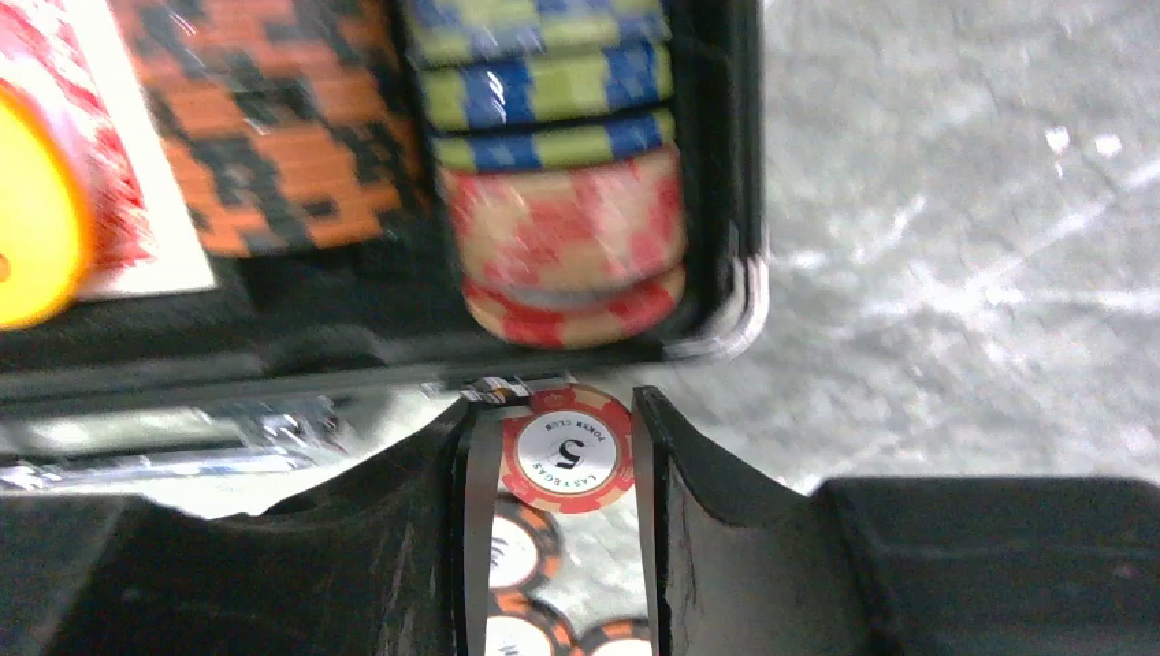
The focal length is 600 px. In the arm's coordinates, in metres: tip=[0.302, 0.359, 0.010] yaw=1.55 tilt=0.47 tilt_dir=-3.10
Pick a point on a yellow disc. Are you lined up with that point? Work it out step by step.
Yellow disc: at (45, 219)
Spot straight below the gripper: (567, 399)
Offset right in the picture ≈ -0.086 m
Offset up in the picture ≈ 0.053 m
Picture right, in the arm's axes = (cos(yaw), sin(yaw)) = (cos(1.55), sin(1.55)) = (0.021, 1.000)
Picture up, in the arm's axes = (-sin(yaw), cos(yaw)) = (-1.000, 0.021)
Move = offset right × picture right + offset up × picture up = -0.086 × (0.021, 1.000) + 0.053 × (-1.000, 0.021) = (-0.055, -0.085) m
New position = tip + move = (0.302, 0.359) + (-0.055, -0.085) = (0.247, 0.274) m
Distance to move = √((-0.055)² + (-0.085)²) = 0.101 m
Lined up (within 0.02 m)? 0.101 ≥ 0.02, so no
